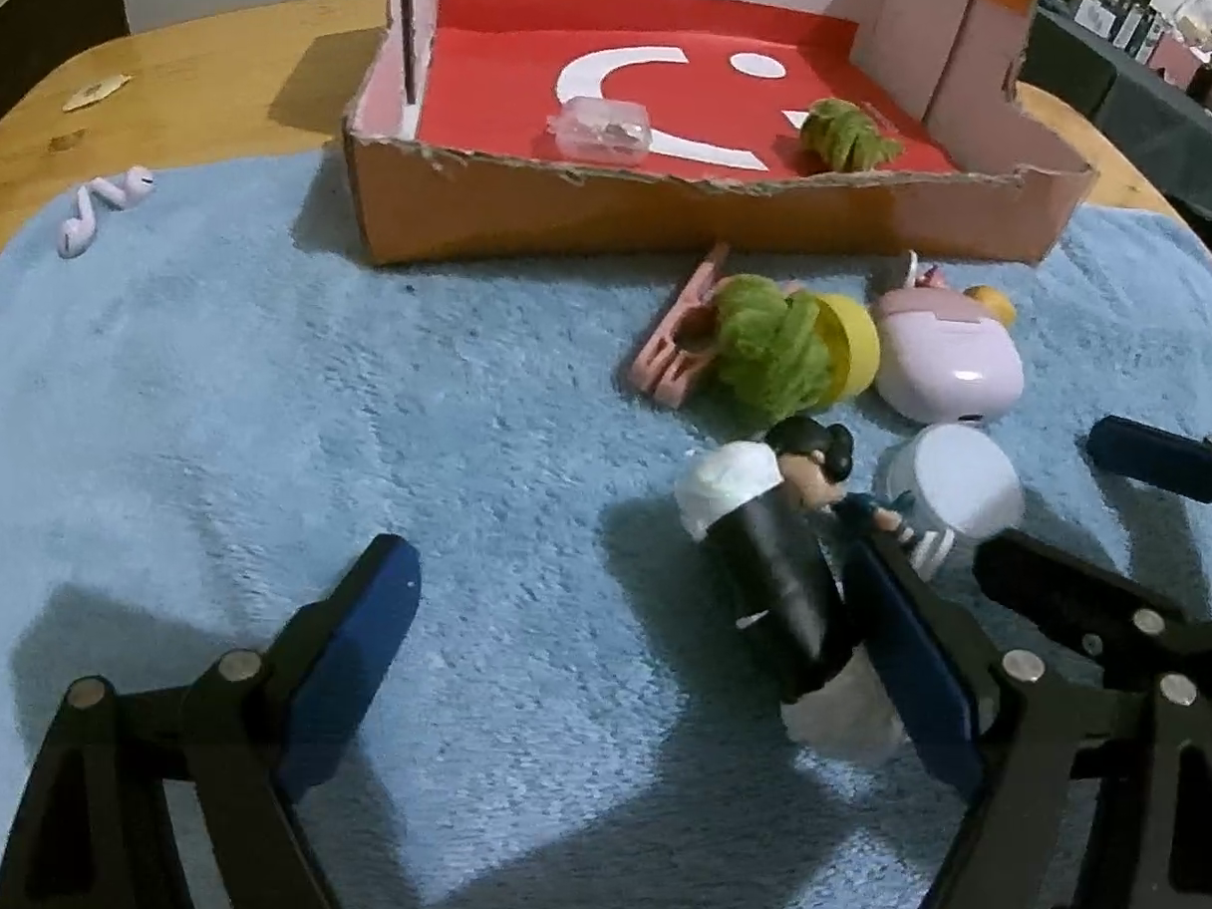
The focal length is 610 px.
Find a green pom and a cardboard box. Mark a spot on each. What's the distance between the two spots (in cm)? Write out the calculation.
Green pom: pixel (776, 370), depth ≈ 13.8 cm
Cardboard box: pixel (931, 14), depth ≈ 28.0 cm
Difference across the image ≈ 25.2 cm
Depth difference = 28.0 - 13.8 = 14.2 cm
Straight-line distance = √(difference across the image² + depth difference²) = √(25.2² + 14.2²) = 28.9 cm
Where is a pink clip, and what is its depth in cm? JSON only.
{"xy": [666, 370], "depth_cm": 15.7}
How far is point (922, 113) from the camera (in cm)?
30.2
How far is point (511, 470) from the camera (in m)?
0.140
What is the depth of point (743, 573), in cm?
10.8
